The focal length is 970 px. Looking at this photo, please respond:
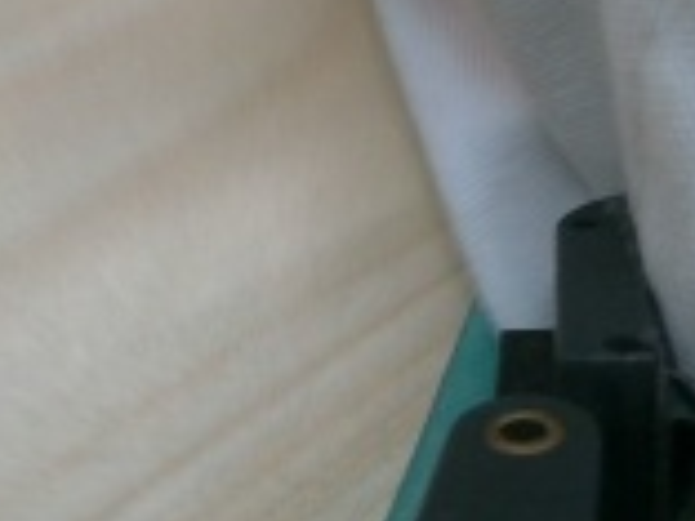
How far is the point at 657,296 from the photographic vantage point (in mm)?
87

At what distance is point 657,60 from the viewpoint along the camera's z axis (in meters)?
0.083

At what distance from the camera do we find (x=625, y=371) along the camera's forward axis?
0.076 m

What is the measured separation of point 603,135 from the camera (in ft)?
0.358

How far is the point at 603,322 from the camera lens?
0.081m

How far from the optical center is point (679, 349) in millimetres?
84
